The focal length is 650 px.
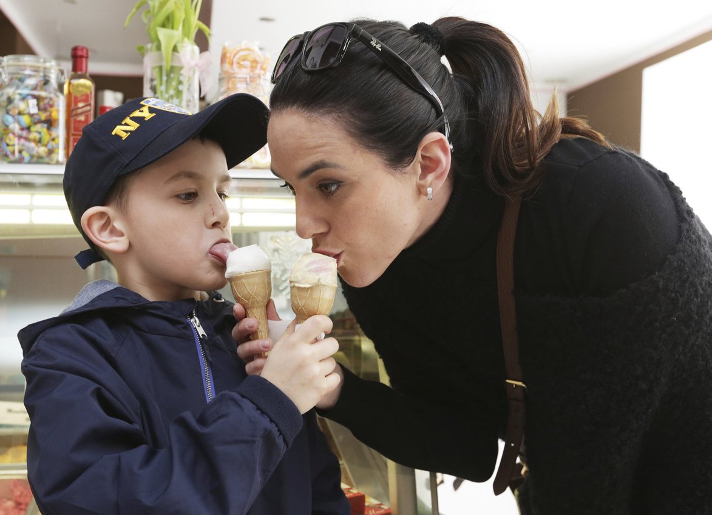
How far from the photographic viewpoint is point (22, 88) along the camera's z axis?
2243 mm

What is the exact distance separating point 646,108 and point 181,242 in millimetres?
8537

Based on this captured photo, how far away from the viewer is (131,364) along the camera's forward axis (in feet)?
4.29

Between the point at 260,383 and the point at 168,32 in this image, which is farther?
the point at 168,32

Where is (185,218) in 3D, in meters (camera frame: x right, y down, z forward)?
(-0.37, -0.09, 1.41)

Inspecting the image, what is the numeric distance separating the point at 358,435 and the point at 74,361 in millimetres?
825

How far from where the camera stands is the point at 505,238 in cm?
157

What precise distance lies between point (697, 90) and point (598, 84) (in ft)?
6.11

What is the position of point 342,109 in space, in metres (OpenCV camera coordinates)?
(-0.03, -0.32, 1.42)

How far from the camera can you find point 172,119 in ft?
4.83

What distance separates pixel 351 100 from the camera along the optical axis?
4.69 feet

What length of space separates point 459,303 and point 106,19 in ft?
22.5

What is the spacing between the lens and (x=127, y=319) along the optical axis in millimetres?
1375

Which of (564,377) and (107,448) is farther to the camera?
(564,377)

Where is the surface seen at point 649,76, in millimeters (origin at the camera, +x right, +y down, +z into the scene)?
(3800, -2352, 8429)

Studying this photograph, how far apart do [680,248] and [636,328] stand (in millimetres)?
203

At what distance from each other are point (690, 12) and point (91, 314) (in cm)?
754

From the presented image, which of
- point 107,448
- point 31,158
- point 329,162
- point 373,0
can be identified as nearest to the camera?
point 107,448

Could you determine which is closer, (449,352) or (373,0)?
(449,352)

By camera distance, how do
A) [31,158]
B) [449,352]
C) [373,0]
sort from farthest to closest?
[373,0] → [31,158] → [449,352]

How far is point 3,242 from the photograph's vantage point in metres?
2.02

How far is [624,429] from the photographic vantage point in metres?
1.49

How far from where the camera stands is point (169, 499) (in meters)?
1.08
